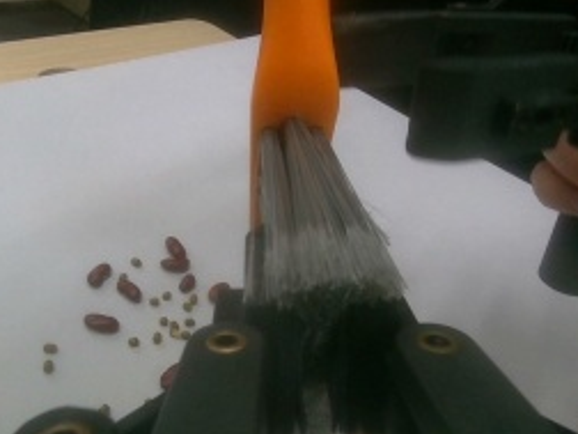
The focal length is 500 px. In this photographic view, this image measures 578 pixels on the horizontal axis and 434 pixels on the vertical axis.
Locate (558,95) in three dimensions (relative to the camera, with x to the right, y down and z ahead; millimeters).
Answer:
(68, -31, 132)

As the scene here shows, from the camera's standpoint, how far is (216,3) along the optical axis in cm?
126.7

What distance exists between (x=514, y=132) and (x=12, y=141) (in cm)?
30.4

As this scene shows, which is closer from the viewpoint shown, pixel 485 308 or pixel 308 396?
pixel 308 396

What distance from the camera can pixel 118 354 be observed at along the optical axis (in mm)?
223

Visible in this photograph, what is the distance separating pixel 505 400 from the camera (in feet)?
0.194

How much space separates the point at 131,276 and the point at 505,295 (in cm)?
24.9

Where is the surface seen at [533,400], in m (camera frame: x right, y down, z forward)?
(0.136, 0.103, 0.283)

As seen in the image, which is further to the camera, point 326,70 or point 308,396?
point 326,70

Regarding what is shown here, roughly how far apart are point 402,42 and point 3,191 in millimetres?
237

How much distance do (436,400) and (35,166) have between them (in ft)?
1.004

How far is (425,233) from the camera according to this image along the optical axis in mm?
374

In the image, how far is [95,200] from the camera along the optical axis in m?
0.297

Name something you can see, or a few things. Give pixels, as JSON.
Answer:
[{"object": "bristles", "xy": [317, 233]}]

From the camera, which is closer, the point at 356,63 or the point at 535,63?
the point at 535,63

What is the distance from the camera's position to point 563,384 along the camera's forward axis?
0.987ft

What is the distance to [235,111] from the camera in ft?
1.420

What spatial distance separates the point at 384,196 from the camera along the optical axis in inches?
15.61
